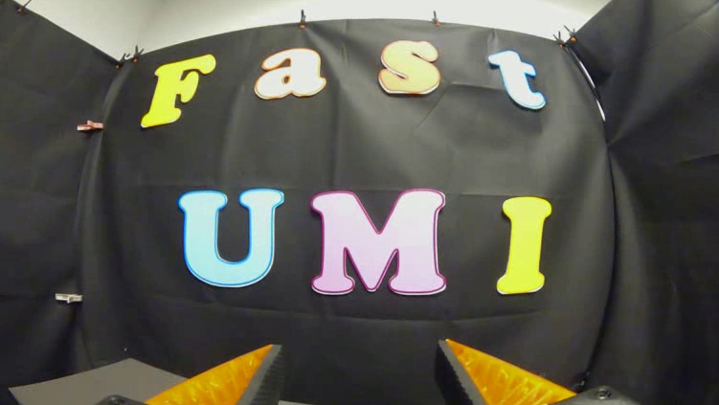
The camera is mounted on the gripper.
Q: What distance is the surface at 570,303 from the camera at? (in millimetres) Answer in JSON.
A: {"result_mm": 749}
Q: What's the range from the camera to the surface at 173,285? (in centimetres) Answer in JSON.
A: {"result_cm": 76.5}
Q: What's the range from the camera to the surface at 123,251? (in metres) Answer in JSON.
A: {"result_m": 0.778}
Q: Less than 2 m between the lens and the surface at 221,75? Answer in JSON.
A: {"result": true}
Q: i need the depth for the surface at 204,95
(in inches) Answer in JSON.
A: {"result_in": 34.8}
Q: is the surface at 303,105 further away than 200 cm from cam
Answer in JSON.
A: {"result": false}
